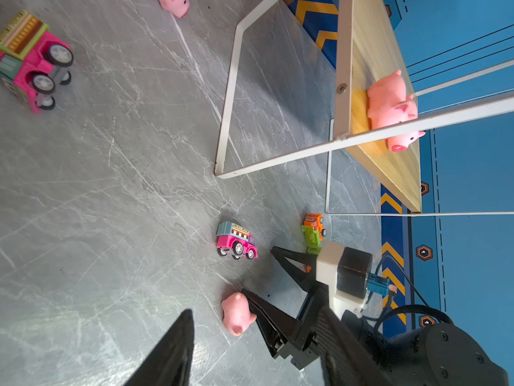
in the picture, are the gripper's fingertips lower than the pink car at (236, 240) Yes.
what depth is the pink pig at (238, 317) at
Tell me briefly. Roughly 25.2 centimetres.
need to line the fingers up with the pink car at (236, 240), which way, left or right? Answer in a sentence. Pretty sure it's left.
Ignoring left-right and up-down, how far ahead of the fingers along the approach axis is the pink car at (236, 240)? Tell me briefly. The pink car at (236, 240): 14.2 centimetres.
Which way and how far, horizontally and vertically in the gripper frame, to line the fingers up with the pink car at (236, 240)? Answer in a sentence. To line the gripper up with the pink car at (236, 240) in its own frame, it should move 2.2 centimetres left and 6.8 centimetres down.
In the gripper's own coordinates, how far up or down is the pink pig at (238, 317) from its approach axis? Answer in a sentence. The up/down move of the end effector in its own frame that lines it up with the pink pig at (238, 317) is 14.2 centimetres down.
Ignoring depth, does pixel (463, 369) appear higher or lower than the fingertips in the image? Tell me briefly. In the image, pixel (463, 369) appears lower than the fingertips.
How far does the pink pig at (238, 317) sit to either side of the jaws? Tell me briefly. Roughly 2.0 centimetres left for the pink pig at (238, 317).
